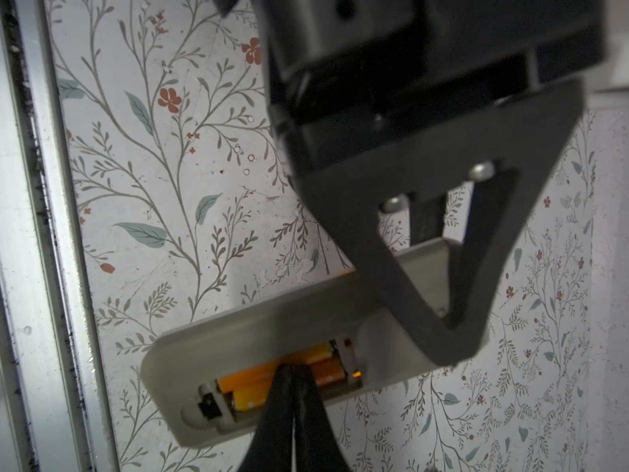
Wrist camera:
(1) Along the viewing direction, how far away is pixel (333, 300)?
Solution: It's about 3.6 in away.
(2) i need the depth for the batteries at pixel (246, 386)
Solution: 3.7 in from the camera.
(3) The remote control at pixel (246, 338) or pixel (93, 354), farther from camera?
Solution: Pixel (93, 354), by depth.
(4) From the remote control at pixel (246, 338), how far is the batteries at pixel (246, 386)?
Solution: About 0.7 in.
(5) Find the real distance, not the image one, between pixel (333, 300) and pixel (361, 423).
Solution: Just about 10.3 in.
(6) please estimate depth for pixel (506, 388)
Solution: 16.0 in.
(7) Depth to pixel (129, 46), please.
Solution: It's about 6.7 in away.
